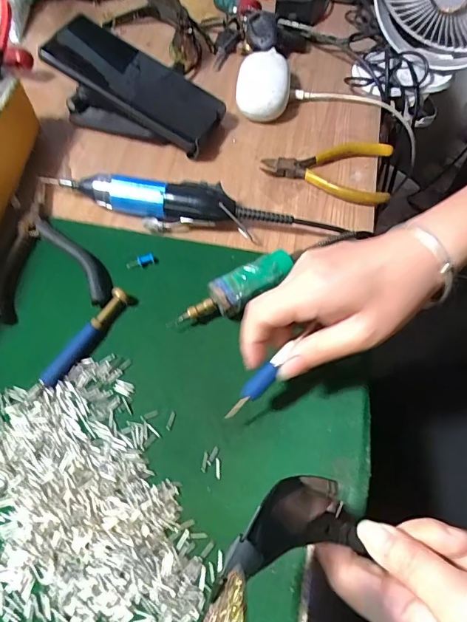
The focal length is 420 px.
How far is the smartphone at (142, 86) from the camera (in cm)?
41.7
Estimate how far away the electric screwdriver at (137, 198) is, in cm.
37.3
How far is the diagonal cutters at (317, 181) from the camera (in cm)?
40.8
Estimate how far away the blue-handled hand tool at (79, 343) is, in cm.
31.1
